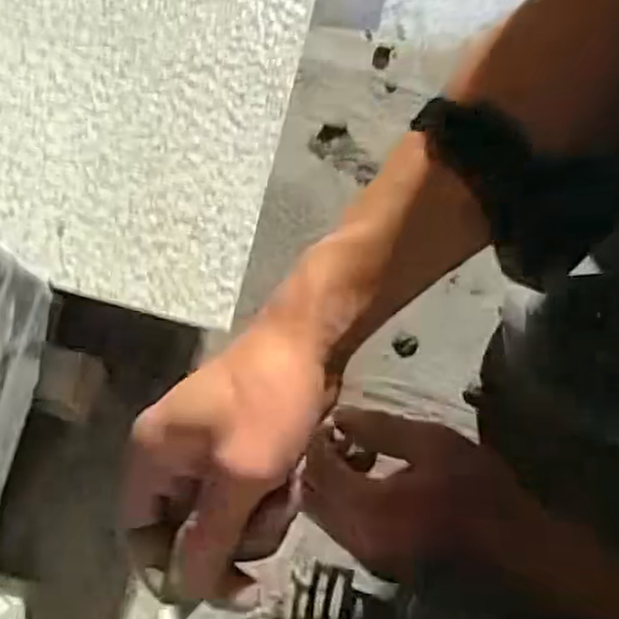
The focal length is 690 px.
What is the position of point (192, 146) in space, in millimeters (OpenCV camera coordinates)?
(-77, -108, 438)

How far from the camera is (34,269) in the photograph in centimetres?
41.1

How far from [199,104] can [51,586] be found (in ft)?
1.137

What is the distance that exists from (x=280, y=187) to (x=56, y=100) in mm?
188

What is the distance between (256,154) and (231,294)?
94 mm

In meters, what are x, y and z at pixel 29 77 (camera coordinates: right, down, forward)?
(-0.189, -0.157, 0.429)

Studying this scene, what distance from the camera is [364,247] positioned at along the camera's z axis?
340 millimetres

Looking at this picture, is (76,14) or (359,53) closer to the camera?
(76,14)

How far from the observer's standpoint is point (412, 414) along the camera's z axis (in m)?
0.546

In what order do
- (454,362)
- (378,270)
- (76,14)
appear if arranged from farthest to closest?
(454,362) → (76,14) → (378,270)

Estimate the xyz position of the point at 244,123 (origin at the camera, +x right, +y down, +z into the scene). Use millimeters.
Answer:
(-44, -125, 448)

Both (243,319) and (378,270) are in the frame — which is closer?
(378,270)

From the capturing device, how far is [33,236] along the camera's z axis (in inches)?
16.32

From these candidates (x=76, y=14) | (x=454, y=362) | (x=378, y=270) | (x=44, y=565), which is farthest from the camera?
(x=454, y=362)

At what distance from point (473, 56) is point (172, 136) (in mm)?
284

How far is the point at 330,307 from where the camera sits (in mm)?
335

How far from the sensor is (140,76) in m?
0.439

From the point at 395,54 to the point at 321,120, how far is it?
91mm

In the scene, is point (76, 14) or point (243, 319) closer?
point (76, 14)

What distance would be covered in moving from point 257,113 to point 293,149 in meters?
0.099

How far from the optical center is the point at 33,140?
422 mm

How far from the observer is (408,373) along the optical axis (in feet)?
1.790

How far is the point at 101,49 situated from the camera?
1.440ft
